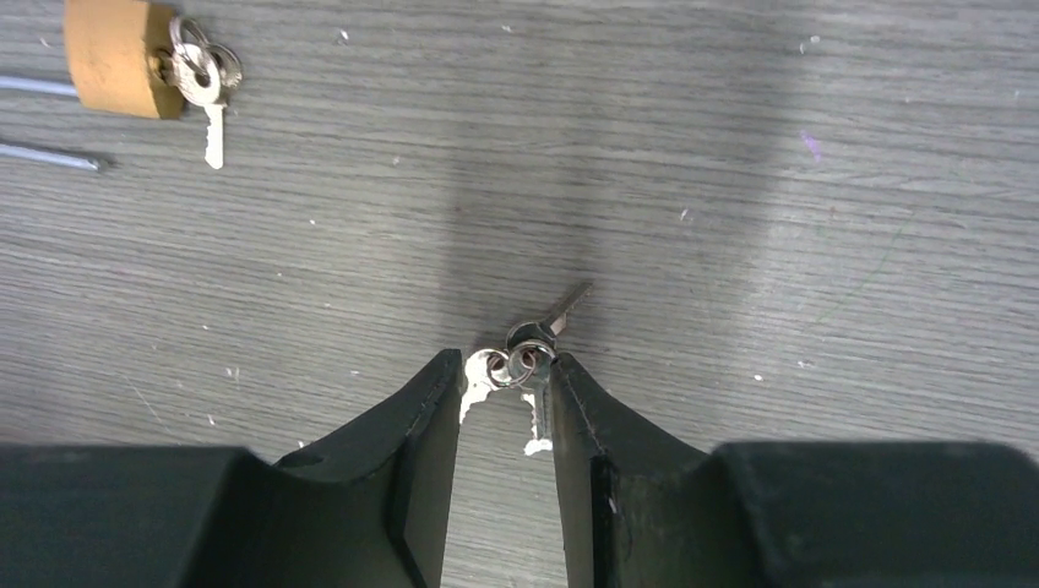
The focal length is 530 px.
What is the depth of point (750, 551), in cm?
3.2
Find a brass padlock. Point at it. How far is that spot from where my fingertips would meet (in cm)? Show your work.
Where the fingertips would meet: pixel (502, 364), depth ≈ 14.9 cm
Brass padlock: pixel (117, 30), depth ≈ 13.9 cm
Ahead = object depth - fingertip depth = 13.9 - 14.9 = -1.0 cm
Right of the fingertips ≈ -10.2 cm
Down from the fingertips ≈ -9.0 cm
Straight-line distance = √(ahead² + right² + down²) = √((-1.0)² + (-10.2)² + (-9.0)²) = 13.6 cm
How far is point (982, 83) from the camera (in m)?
0.120
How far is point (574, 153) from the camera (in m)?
0.140
